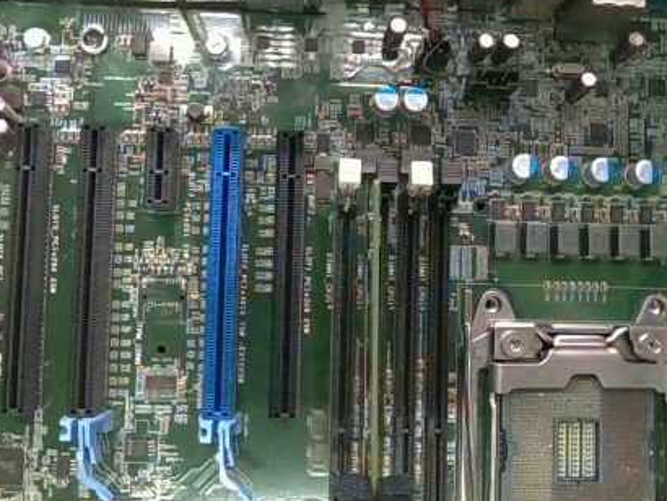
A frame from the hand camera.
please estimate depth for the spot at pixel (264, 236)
About 21 cm
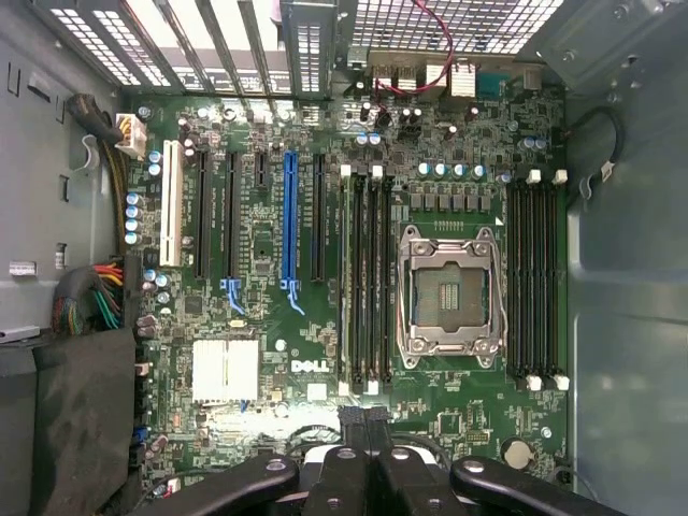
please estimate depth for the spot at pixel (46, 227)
About 23 cm
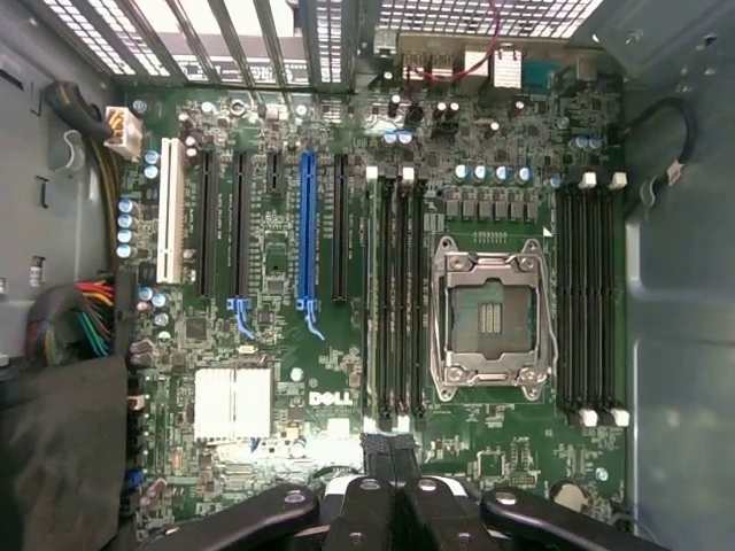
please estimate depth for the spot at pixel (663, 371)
About 26 cm
